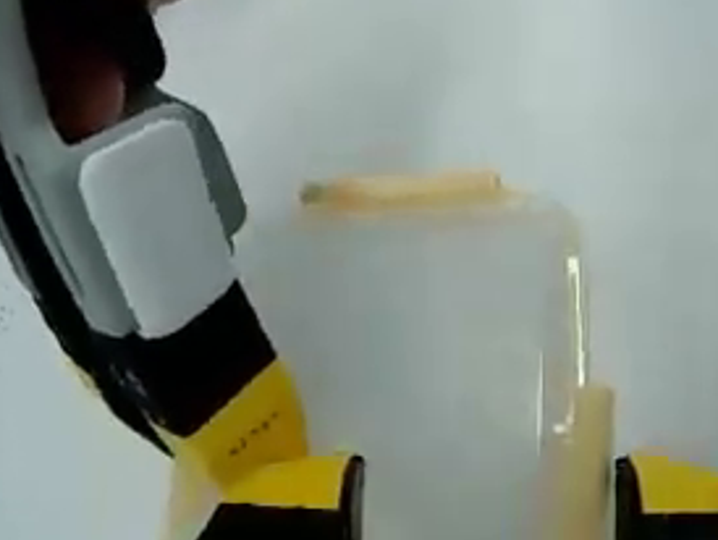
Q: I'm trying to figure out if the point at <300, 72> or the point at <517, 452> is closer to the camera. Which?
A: the point at <517, 452>
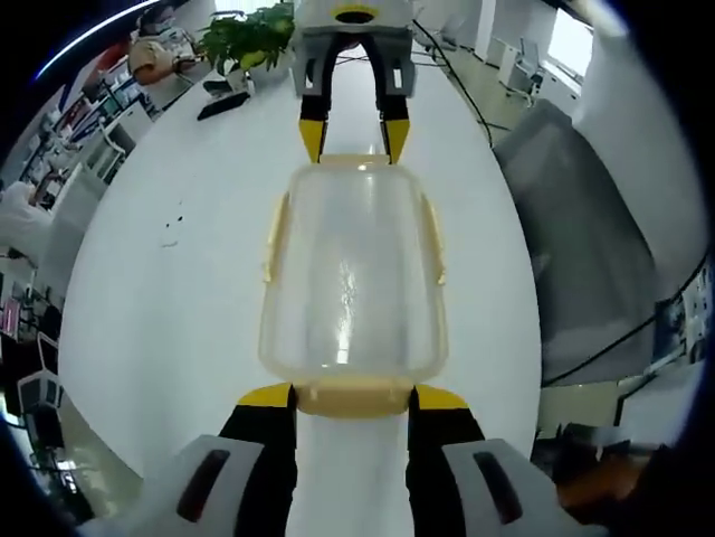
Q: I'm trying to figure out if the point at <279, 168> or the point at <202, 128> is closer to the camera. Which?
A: the point at <279, 168>
